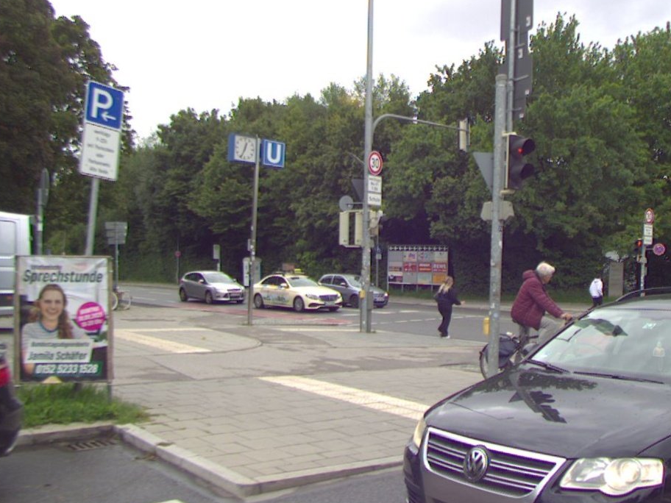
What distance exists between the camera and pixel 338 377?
10.5 m

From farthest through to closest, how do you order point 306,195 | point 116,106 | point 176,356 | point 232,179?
1. point 232,179
2. point 306,195
3. point 176,356
4. point 116,106

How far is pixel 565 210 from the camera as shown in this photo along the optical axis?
120ft

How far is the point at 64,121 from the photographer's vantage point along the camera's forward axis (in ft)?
91.7

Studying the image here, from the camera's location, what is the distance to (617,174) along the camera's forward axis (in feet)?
117

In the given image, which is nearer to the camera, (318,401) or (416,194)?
(318,401)

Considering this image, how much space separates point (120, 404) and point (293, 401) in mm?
1970

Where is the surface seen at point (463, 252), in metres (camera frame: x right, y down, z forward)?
(7.06, 0.07, 39.70)

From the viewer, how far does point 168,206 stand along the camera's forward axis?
60.9m

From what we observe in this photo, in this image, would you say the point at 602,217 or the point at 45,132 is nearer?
the point at 45,132

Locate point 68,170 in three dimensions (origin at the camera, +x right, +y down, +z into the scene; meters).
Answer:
(-11.80, -3.42, 33.43)

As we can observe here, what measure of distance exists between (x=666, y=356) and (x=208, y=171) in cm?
5170

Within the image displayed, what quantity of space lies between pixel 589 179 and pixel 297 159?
2120cm

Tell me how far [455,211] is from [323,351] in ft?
89.8

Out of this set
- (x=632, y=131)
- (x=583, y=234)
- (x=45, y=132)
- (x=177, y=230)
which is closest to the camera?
(x=45, y=132)

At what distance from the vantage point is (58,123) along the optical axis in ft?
91.0

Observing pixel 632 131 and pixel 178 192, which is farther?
pixel 178 192

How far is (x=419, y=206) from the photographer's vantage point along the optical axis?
4197cm

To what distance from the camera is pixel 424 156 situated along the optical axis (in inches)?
1551

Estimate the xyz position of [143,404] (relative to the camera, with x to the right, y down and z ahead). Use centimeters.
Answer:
(-205, 158, 790)

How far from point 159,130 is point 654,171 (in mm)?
41431

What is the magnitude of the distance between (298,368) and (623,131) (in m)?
29.8

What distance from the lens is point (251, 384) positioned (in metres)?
9.62
